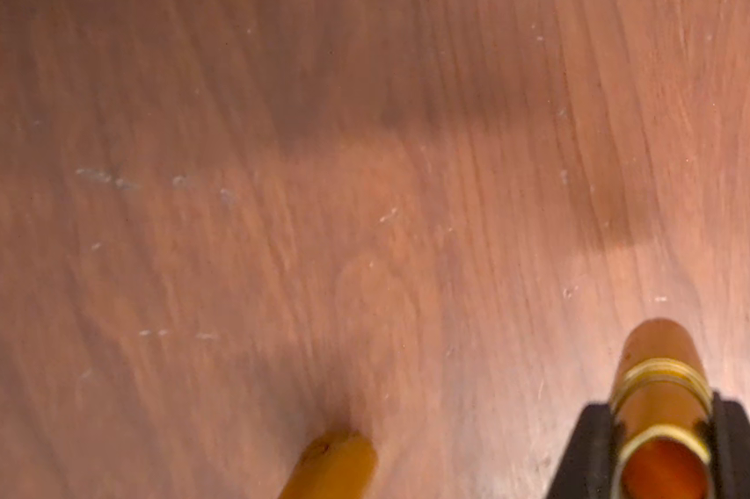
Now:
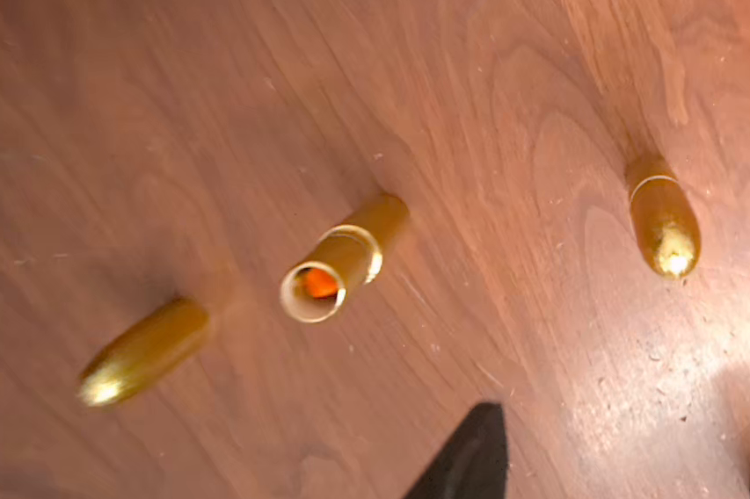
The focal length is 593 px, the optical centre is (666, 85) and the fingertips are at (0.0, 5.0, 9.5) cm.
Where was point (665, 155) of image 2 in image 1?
out of view
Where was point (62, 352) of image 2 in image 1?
[158, 475]
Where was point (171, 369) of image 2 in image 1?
out of view
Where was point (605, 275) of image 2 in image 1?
out of view
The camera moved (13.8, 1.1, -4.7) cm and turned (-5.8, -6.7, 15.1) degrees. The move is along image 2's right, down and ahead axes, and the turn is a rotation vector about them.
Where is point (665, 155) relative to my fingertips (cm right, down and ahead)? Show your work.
In image 1: out of view, so can't triangulate
Estimated depth ≈ 23.1 cm
Right of the camera ≈ 0.0 cm
Down from the camera ≈ 2.5 cm
Offset = (right, down, depth) - fingertips = (0.0, 2.5, 23.1) - (0.0, 5.0, 9.5) = (0.0, -2.5, 13.6) cm
Between the fingers? no
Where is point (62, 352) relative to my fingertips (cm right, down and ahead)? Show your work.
In image 1: (158, 475)
Lens distortion: small
With the camera's turn undone = (158, 475) rotated by (5.8, 6.7, -15.1) degrees = (386, 462)
Parallax in x = 386 - 62 = 324 px
Pixels from centre = 386 - 666 = -280 px
Depth = (focal length * move right - pixels from centre * move ahead) / parallax = (593 * 13.8 - (-280) * (-4.7)) / 324 = (8183.4 - 1316) / 324 = 6867.4 / 324 = 21.2 cm
Right of the camera ≈ -21.7 cm
Down from the camera ≈ 8.9 cm
Offset = (right, down, depth) - fingertips = (-21.7, 8.9, 21.2) - (0.0, 5.0, 9.5) = (-21.7, 3.9, 11.7) cm
Between the fingers? no
